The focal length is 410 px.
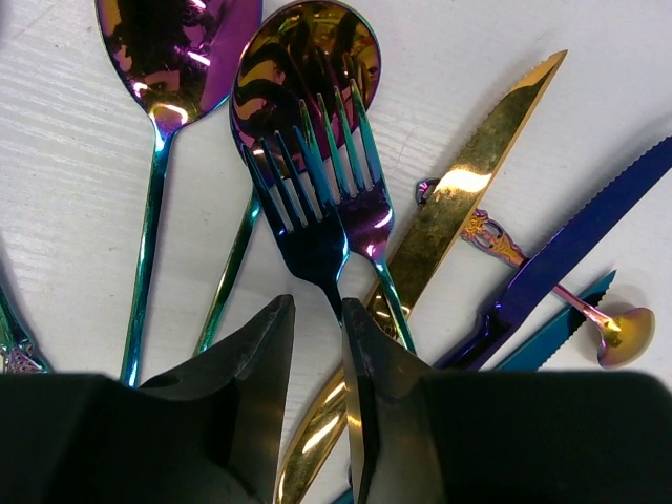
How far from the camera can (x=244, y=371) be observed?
8.1cm

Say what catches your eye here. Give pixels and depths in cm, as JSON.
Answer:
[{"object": "spoon", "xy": [305, 58], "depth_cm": 11.5}]

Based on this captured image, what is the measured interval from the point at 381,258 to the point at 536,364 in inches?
4.13

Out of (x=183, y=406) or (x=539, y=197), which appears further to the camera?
(x=539, y=197)

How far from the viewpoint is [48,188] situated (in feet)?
0.393

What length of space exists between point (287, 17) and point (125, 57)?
44mm

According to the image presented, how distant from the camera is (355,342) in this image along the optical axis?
0.099m

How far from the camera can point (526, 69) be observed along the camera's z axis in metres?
0.143

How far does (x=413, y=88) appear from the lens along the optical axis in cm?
13.6

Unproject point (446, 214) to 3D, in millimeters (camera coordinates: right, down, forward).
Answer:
(42, -16, 152)

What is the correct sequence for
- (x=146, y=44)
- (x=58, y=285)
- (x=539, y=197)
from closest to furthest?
(x=146, y=44), (x=58, y=285), (x=539, y=197)

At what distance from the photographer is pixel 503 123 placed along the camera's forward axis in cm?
14.3

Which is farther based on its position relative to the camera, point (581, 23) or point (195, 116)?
point (581, 23)

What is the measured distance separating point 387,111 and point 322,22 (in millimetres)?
36

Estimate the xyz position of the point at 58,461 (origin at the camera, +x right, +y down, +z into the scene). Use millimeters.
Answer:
(-20, 15, 30)

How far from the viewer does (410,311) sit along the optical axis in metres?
0.163

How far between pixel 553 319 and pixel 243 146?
158 millimetres

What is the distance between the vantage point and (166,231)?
133mm
